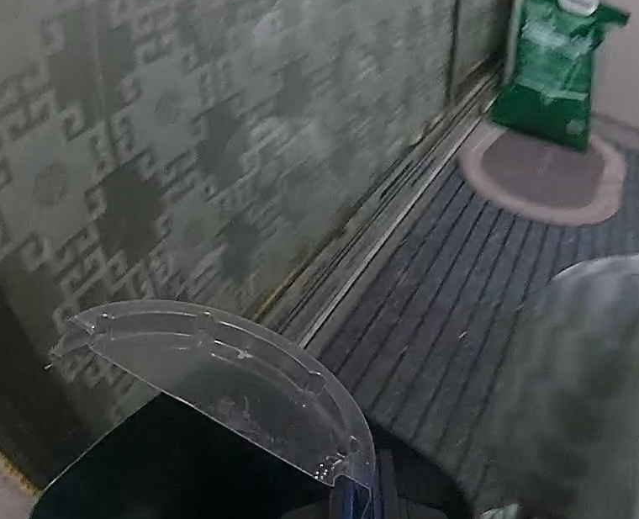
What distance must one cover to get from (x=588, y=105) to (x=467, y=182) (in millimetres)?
443

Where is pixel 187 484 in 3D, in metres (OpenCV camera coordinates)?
(-0.109, 0.176, 0.377)

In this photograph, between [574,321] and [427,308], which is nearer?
[574,321]

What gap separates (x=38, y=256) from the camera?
29.3 centimetres

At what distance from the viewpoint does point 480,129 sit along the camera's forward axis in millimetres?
1231

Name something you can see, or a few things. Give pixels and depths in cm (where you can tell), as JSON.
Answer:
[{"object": "dark teal trash bin", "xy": [128, 512], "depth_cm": 32.8}, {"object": "clear plastic lid", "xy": [229, 386]}, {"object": "frosted patterned glass door", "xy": [161, 83]}, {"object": "green sack", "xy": [557, 66], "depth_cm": 113.1}, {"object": "oval mat", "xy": [540, 176], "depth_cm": 108.0}]

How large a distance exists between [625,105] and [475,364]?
97.4 cm

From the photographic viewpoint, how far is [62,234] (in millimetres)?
307

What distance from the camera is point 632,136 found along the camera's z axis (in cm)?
121.9

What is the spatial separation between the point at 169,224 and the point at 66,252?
0.103 m

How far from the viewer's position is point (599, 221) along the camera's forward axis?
0.958 m

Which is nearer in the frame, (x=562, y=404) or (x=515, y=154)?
(x=562, y=404)

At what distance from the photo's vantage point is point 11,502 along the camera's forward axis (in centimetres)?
25.2

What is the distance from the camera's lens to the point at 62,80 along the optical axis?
0.269 metres

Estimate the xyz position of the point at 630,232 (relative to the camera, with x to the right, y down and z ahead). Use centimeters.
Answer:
(63.7, -7.4, 93.2)

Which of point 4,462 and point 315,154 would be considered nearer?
point 4,462

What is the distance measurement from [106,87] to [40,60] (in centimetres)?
5.6

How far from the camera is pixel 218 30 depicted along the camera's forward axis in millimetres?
375
